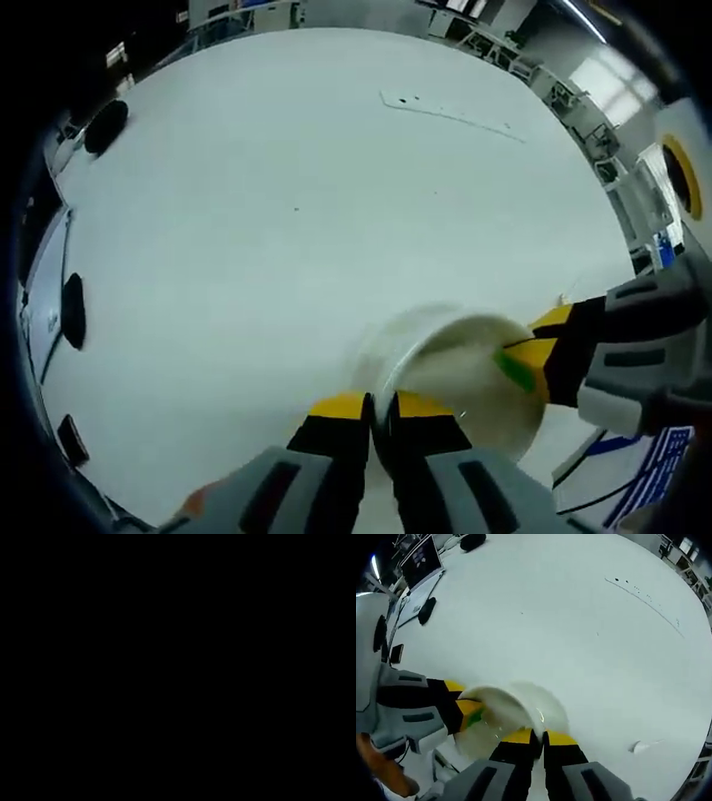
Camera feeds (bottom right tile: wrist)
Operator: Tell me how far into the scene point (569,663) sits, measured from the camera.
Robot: roughly 204 millimetres
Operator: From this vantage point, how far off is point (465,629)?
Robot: roughly 250 millimetres
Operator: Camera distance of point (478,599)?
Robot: roughly 263 millimetres
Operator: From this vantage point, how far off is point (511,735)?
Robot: roughly 88 millimetres
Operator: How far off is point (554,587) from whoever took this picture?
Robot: roughly 237 millimetres
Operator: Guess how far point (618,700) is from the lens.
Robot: roughly 179 millimetres
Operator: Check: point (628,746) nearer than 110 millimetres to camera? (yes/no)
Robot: no
